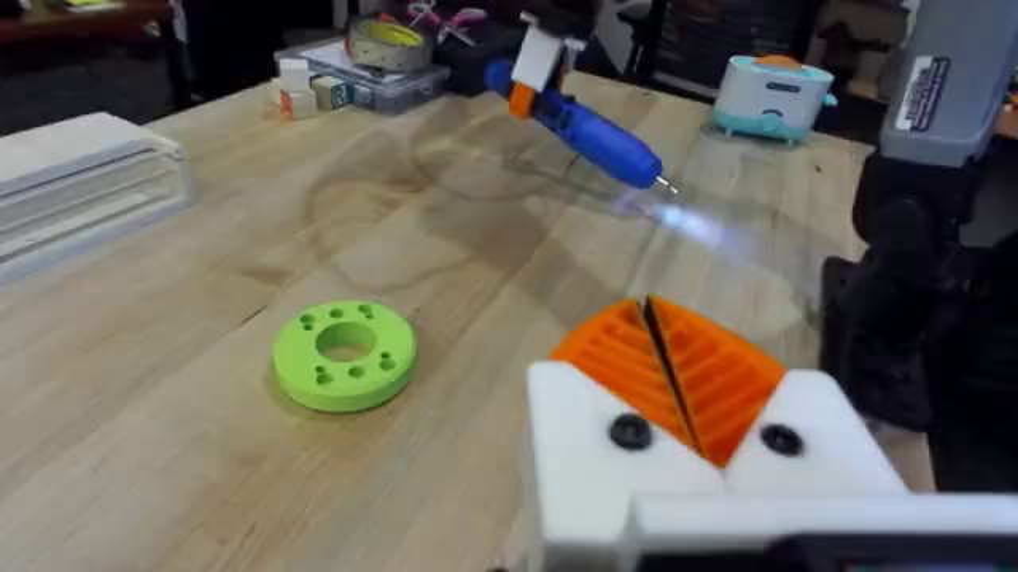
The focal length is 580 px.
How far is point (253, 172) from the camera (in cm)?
57.0
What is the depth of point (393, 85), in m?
0.71
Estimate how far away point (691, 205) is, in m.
0.62
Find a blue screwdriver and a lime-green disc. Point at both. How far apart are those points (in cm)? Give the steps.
Blue screwdriver: pixel (595, 137), depth: about 54.4 cm
Lime-green disc: pixel (344, 350), depth: about 38.7 cm
Offset across the image: about 26.6 cm
Depth offset = 54.4 - 38.7 = 15.7 cm
Total distance = sqrt(offset across the image^2 + depth offset^2) = sqrt(26.6^2 + 15.7^2) = 30.9 cm
